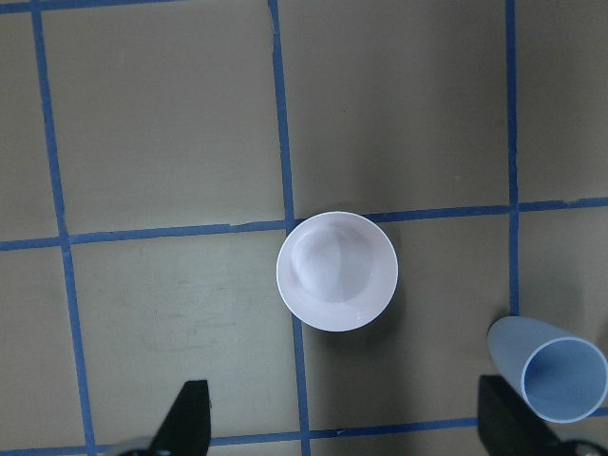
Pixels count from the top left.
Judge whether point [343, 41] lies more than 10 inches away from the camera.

yes

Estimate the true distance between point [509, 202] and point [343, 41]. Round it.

I get 10 inches.

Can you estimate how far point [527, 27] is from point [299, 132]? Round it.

10 inches

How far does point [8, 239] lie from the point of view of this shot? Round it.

It's roughly 19 inches from the lens.

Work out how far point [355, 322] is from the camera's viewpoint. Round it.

Approximately 18 inches.

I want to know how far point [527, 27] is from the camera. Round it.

Approximately 18 inches.

